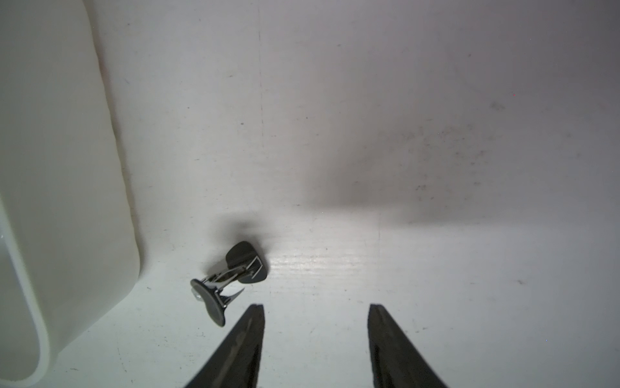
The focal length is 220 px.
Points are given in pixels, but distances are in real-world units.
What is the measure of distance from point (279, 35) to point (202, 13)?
46 mm

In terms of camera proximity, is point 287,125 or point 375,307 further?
point 287,125

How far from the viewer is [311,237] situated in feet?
0.463

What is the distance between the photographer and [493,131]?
11.0cm

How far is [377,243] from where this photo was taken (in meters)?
0.135

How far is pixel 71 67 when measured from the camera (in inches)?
4.69

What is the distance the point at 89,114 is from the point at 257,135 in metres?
0.100

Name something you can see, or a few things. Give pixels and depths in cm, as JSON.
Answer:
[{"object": "bench", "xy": [402, 101], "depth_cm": 11.4}]

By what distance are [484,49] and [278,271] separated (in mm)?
162

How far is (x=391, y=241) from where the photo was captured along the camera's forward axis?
133mm

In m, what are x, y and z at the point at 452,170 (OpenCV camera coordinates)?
(0.078, -0.011, 0.118)

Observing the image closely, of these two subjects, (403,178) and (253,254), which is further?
(253,254)

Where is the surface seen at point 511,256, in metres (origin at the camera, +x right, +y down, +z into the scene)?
(0.115, 0.033, 0.123)

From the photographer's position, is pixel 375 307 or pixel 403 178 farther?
pixel 403 178

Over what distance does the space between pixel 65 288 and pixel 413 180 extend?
0.196 meters

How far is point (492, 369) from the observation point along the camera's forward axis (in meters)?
0.141

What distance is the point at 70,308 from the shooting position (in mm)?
119

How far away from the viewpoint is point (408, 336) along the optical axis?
0.146m
